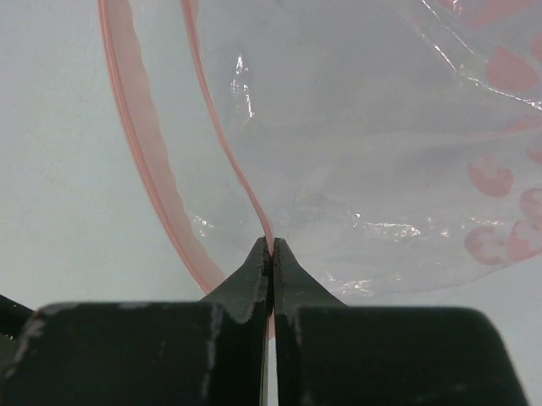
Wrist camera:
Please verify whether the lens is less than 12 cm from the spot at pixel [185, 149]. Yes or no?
No

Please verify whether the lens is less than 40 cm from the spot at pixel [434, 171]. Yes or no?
Yes

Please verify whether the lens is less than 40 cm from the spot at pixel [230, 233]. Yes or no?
Yes

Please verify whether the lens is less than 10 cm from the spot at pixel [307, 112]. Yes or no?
No

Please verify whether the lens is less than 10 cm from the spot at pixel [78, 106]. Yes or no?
No

